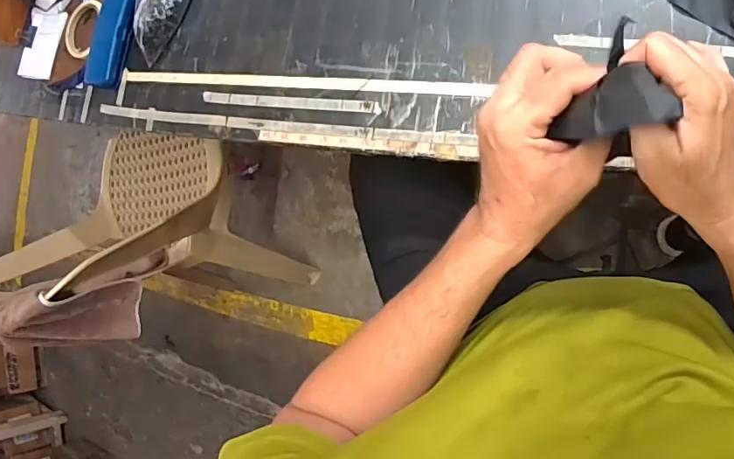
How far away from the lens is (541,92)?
309mm

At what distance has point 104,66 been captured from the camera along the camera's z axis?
2.317 ft

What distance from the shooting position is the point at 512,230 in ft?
1.175

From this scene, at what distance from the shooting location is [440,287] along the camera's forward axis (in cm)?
39.1

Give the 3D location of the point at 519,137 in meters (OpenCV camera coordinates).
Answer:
(0.094, -0.057, 0.319)

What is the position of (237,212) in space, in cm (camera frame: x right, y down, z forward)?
(-39.1, -3.9, 158.9)

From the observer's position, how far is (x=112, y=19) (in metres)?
0.704

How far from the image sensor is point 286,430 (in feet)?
1.199

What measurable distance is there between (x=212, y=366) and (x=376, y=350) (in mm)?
1366

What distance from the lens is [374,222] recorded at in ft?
2.333

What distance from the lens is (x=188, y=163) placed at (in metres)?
1.096

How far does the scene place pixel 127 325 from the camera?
0.900 m

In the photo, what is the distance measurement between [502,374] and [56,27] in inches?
35.42

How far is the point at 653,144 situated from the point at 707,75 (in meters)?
0.055

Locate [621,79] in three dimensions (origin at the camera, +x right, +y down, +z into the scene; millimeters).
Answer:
(147, -86, 280)
